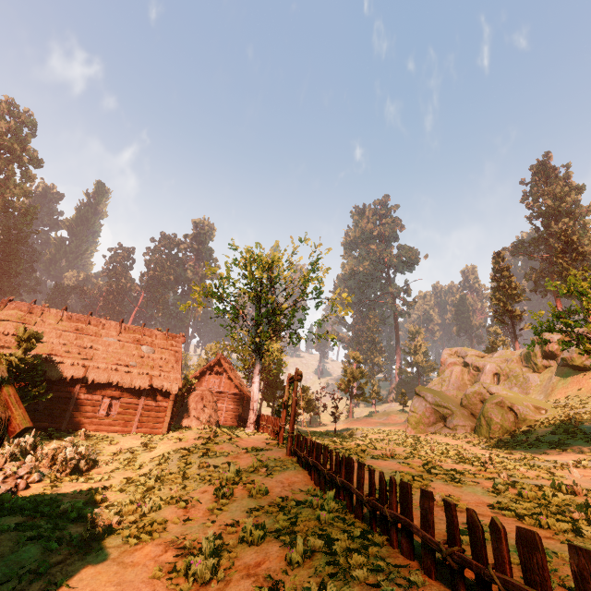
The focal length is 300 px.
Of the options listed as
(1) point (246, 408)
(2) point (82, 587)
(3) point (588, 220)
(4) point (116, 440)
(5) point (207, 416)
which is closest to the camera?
(2) point (82, 587)

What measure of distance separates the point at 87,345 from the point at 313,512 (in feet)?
67.9

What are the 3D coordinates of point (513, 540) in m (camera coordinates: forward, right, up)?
(6.18, 4.57, -5.13)

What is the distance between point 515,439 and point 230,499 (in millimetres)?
23399

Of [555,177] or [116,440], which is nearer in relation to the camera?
[116,440]

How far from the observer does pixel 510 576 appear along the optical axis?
373cm

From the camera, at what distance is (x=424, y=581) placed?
15.6 ft

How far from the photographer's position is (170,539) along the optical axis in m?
7.40

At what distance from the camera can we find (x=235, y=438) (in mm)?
17453

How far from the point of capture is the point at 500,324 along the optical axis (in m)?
46.2

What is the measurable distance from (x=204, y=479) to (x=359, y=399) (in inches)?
1629

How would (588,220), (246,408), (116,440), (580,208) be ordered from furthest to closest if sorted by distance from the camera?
(580,208)
(588,220)
(246,408)
(116,440)

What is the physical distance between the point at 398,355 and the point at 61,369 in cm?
7387

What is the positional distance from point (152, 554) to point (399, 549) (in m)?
5.51

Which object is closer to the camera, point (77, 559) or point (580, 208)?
point (77, 559)

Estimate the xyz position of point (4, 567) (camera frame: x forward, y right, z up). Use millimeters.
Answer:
(6285, -6197, -5784)

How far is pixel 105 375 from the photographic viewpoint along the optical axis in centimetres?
2000

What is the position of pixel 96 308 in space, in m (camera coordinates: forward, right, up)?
(78.00, -52.53, -3.53)

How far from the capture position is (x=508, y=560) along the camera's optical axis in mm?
3795

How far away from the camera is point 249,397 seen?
3541cm

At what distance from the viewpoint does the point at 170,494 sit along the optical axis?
10.7m

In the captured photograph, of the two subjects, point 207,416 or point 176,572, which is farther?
point 207,416

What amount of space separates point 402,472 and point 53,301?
84.8 m
